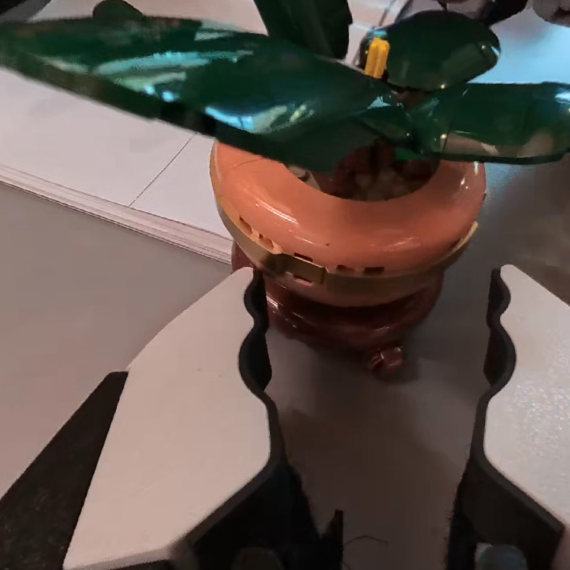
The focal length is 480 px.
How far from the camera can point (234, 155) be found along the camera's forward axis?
4.97 inches

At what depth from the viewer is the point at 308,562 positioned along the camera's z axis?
0.140 meters

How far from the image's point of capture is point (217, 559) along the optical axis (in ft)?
0.225

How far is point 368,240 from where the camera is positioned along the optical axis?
11.6cm

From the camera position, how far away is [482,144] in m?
0.093

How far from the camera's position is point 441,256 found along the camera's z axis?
123mm
